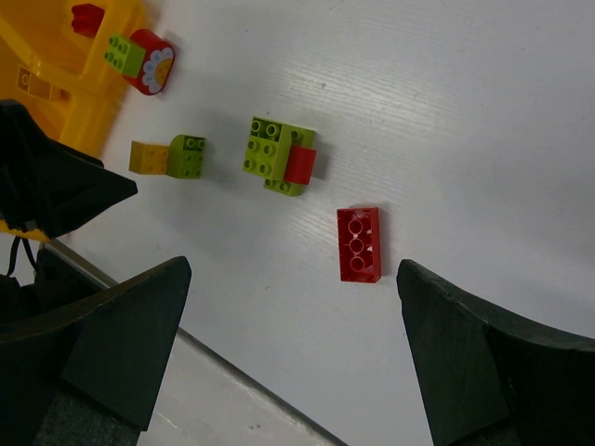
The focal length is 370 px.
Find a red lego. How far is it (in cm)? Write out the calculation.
Position in the image: (360, 260)
Opposite edges: (357, 208), (360, 281)
Size in pixels = sqrt((360 - 357)**2 + (281 - 208)**2) = 73 px
Actual size ~ 6.3 cm
Depth = focal length * actual size / size in pixels = 370 * 6.3 / 73 = 31.9 cm
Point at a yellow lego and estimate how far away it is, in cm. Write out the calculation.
Position in the image: (147, 157)
Opposite edges: (146, 174), (150, 144)
Size in pixels = sqrt((150 - 146)**2 + (174 - 144)**2) = 30 px
Actual size ~ 3.0 cm
Depth = focal length * actual size / size in pixels = 370 * 3.0 / 30 = 37.0 cm
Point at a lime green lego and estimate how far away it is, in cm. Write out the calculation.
Position in the image: (125, 55)
Opposite edges: (107, 50), (141, 61)
Size in pixels = sqrt((141 - 107)**2 + (61 - 50)**2) = 36 px
Actual size ~ 3.6 cm
Depth = focal length * actual size / size in pixels = 370 * 3.6 / 36 = 37.0 cm
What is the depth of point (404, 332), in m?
0.32
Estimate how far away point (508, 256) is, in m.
0.28
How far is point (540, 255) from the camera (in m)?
0.27
